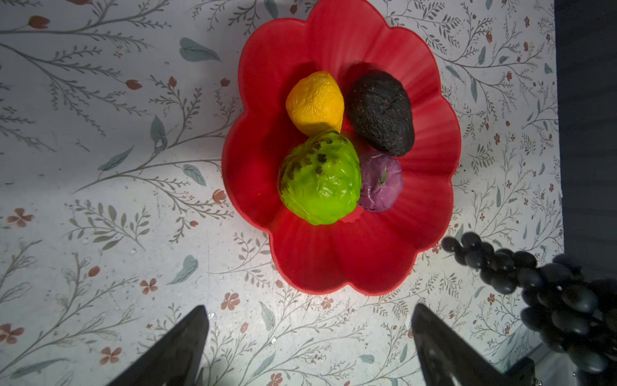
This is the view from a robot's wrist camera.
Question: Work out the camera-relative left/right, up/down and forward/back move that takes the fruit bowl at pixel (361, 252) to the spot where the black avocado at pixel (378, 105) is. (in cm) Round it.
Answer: right: 1 cm, up: 14 cm, back: 3 cm

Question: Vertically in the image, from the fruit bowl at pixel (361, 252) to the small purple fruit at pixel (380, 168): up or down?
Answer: up

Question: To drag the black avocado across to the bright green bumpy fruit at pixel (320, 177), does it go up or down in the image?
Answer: down

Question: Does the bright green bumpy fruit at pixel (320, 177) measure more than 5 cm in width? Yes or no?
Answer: yes

